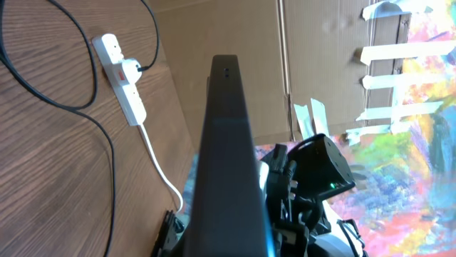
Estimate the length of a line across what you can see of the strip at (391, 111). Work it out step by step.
Physical size ≈ 30.9 cm
Edge pixels: (361, 115), (438, 107)
Apparent size = √((438 - 361)² + (115 - 107)²) = 77 px
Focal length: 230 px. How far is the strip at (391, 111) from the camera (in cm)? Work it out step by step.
Depth = focal length · physical size / apparent size = 230 · 30.9 / 77 = 92.3 cm
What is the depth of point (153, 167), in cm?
64.7
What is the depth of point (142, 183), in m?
0.579
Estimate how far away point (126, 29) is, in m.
0.614
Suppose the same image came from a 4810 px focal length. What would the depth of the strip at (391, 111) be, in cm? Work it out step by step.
Depth = focal length · physical size / apparent size = 4810 · 30.9 / 77 = 1930.2 cm
